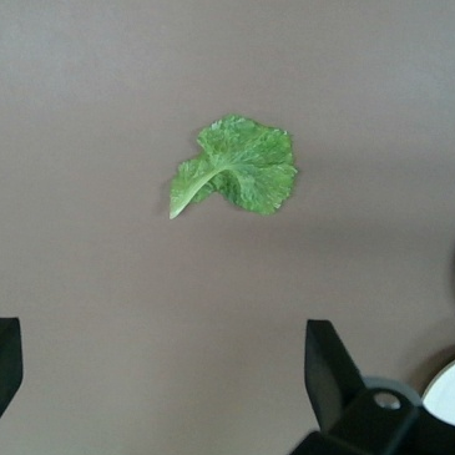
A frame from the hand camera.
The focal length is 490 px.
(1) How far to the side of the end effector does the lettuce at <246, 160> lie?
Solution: 7.4 cm right.
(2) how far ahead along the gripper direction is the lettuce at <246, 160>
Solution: 43.1 cm.
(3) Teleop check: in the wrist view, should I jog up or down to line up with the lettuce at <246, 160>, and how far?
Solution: 3.0 cm up.
